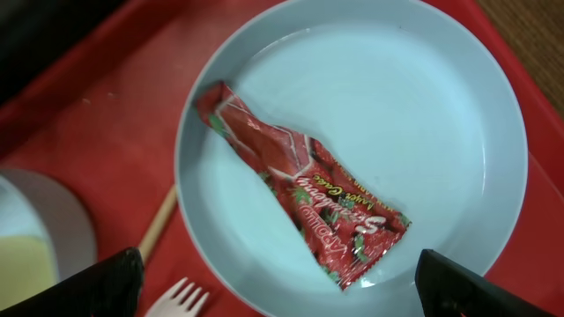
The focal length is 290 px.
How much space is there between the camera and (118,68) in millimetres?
175

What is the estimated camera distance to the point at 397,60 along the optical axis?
0.161 metres

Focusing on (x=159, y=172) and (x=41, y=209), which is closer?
(x=41, y=209)

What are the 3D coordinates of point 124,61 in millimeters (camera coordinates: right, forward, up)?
(-95, 174, 59)

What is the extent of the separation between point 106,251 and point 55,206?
0.144 feet

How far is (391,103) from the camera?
0.546 feet

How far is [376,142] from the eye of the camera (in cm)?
16.8

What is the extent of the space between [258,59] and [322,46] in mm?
37

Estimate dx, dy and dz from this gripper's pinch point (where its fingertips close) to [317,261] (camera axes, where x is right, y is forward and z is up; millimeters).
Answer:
(23, 76, -27)

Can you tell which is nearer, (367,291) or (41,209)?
(41,209)

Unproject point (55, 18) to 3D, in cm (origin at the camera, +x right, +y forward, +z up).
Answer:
(-12.5, 15.8, 7.8)

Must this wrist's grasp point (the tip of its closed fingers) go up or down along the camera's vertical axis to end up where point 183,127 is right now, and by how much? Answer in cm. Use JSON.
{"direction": "up", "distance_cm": 5.1}

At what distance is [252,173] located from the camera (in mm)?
171

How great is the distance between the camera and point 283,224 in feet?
0.564

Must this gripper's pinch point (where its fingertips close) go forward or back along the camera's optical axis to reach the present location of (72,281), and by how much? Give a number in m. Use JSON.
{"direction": "back", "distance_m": 0.027}

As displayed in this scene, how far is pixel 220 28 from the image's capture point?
6.75 inches

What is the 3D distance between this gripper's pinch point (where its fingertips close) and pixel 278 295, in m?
0.086

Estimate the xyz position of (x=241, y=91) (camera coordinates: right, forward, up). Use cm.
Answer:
(-2.2, 16.7, 3.9)

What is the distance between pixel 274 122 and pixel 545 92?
0.164 m

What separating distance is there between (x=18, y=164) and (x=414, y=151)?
0.246m

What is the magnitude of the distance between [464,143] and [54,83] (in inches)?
9.51

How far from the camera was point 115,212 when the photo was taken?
17.9cm

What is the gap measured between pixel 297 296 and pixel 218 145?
0.331 feet

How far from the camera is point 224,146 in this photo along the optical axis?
0.559 feet
